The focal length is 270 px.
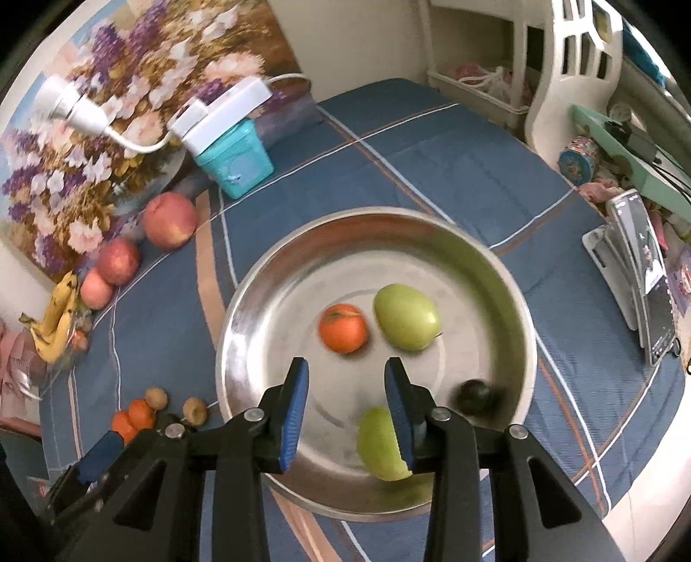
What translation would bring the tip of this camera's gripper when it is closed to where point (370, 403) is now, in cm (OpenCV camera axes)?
(1.7, 3.9, 4.7)

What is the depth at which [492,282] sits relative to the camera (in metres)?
0.164

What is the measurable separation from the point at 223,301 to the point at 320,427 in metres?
0.145

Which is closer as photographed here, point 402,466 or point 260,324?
point 402,466

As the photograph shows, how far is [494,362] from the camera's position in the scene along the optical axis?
158 mm

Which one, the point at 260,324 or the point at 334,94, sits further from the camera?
the point at 334,94

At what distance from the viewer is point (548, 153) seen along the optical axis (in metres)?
0.228

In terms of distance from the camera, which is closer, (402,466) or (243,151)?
(402,466)

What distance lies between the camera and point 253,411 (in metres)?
0.078

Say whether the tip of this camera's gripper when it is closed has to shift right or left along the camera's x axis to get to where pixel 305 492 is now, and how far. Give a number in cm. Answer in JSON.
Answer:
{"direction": "left", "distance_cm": 2.6}

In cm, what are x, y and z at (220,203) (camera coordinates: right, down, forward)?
(-16.3, -12.2, 30.7)

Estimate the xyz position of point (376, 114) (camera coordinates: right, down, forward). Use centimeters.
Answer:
(4.6, -25.9, 31.3)

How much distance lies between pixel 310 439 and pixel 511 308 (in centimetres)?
16.9

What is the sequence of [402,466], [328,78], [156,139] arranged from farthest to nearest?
[328,78], [156,139], [402,466]

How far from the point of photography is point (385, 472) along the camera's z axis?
0.425 feet

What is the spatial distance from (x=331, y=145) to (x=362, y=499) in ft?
1.189

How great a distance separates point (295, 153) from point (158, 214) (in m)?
0.191

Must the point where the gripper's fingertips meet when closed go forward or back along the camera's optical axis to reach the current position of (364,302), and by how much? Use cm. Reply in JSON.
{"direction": "forward", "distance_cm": 7.9}

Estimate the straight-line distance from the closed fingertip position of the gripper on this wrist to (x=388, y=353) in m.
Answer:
0.067

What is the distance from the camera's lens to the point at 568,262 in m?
0.175

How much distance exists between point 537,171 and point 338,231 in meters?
0.241

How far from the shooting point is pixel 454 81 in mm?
314

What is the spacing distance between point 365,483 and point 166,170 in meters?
0.428

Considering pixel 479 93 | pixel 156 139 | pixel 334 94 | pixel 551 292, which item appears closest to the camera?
pixel 551 292

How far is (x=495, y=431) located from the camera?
0.230 feet

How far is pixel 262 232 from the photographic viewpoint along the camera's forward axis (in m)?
0.257

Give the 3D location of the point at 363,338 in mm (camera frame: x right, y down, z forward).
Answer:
(13, 29, 180)
